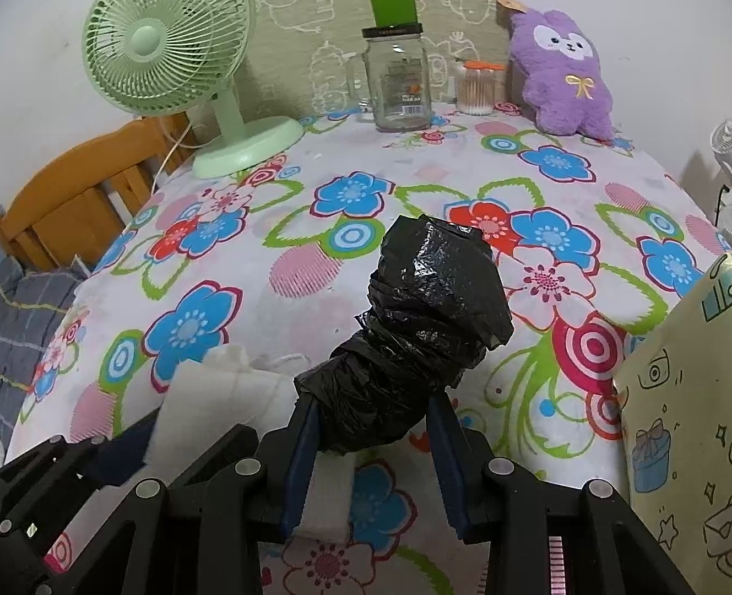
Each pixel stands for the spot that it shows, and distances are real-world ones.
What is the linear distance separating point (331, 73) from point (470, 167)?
31.6 centimetres

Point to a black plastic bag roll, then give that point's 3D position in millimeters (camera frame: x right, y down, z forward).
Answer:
(426, 309), at (20, 4, 112)

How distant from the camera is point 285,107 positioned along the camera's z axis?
1.630 feet

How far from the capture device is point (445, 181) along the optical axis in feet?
0.95

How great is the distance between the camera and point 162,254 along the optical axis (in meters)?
0.29

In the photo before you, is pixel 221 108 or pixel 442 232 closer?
pixel 442 232

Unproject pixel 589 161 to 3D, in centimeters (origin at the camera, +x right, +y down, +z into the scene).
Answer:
(24.7, -15.6, 29.7)

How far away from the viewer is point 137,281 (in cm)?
27.1

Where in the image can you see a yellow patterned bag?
(707,408)

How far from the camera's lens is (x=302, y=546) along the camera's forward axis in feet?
0.38

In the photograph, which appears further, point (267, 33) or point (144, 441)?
point (267, 33)

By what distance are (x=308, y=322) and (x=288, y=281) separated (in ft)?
0.14

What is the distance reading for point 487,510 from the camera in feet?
0.21

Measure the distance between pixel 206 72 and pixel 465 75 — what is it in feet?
1.05

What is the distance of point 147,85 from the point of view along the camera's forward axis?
260 millimetres

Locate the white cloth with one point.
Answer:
(222,397)

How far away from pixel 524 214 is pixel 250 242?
22.4cm

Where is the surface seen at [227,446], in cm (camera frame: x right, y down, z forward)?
(-5.2, 5.5, 11.1)

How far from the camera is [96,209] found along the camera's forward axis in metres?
0.60

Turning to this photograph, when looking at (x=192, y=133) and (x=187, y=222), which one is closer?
(x=187, y=222)

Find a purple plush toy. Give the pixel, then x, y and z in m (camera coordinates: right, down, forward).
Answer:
(564, 72), at (0.247, -0.291, 0.306)
